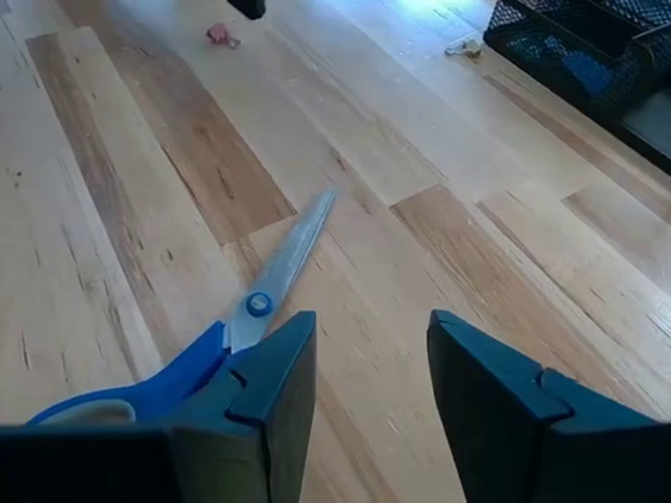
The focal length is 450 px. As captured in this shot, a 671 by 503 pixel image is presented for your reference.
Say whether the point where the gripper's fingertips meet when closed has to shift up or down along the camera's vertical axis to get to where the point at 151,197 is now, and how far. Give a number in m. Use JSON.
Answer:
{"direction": "up", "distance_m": 0.047}

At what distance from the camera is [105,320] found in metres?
0.193

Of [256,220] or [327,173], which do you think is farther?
[327,173]

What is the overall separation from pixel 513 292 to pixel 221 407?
185mm

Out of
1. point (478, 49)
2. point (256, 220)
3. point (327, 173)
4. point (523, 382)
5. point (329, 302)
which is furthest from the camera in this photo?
point (478, 49)

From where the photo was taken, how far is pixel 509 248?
0.766ft

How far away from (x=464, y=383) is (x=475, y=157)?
21.5cm

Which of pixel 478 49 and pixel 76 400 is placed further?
pixel 478 49

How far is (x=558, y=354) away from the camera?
0.199 metres

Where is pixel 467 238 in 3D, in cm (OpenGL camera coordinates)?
(6.8, 0.7, -23.5)

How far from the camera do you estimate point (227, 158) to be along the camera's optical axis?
0.845 feet

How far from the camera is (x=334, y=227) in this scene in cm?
23.3

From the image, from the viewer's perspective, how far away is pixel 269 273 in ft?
0.688

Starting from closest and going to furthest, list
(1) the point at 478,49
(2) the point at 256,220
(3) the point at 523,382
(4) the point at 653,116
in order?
1. (3) the point at 523,382
2. (2) the point at 256,220
3. (4) the point at 653,116
4. (1) the point at 478,49

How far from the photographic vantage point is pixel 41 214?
0.224m

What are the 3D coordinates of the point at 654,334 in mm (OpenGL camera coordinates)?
(148, -38, -209)

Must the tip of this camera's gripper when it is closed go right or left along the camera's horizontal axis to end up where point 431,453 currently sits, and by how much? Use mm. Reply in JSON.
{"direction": "right", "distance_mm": 25}

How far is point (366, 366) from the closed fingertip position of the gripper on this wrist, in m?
0.086

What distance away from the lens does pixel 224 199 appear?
0.239 meters

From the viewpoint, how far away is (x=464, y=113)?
11.79 inches

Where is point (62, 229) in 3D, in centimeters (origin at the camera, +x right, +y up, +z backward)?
(-13.2, 1.0, -21.9)

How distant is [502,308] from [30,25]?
367 millimetres

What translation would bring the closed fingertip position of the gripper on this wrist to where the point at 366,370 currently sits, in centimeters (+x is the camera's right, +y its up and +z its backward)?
(0.2, -3.0, -7.9)

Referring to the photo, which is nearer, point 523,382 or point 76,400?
point 523,382

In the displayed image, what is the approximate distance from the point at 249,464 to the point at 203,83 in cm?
29.3

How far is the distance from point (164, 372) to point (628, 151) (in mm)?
299

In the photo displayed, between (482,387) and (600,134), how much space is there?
11.15 inches
